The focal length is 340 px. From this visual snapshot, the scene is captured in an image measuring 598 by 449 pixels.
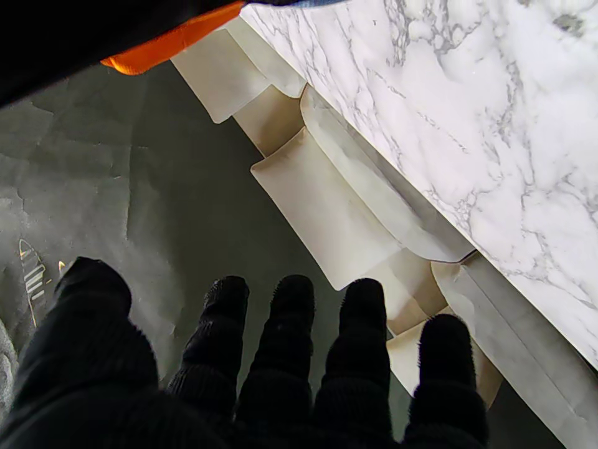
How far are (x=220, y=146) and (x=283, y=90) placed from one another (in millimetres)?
178

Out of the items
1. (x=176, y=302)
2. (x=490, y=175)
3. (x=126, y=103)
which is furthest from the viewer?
(x=126, y=103)

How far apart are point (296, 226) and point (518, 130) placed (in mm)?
476

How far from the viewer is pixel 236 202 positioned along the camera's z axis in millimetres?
689

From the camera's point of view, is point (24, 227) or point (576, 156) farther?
point (24, 227)

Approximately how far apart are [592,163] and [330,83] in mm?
295

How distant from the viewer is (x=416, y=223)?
63.4 cm

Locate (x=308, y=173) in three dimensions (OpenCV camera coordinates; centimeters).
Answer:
(1.7, -10.2, 70.0)

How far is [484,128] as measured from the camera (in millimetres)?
256

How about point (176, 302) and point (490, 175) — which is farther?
point (176, 302)

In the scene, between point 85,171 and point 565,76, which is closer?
point 565,76

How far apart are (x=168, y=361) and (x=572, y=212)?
2.030 ft

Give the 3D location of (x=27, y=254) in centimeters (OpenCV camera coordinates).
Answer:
(-60.5, 6.5, 68.8)

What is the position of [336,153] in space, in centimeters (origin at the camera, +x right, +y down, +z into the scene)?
(7.0, -13.8, 68.7)

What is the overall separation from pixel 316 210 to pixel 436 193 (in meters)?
0.309

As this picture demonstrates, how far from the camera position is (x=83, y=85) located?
0.740m

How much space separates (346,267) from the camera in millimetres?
655

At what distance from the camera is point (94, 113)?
721mm

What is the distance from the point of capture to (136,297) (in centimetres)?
64.0

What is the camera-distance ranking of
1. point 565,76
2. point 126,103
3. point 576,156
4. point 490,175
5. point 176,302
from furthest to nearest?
1. point 126,103
2. point 176,302
3. point 490,175
4. point 576,156
5. point 565,76

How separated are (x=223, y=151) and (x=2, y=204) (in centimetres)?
53.1

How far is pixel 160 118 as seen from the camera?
71.6 cm

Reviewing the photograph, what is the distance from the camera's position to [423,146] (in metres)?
0.349
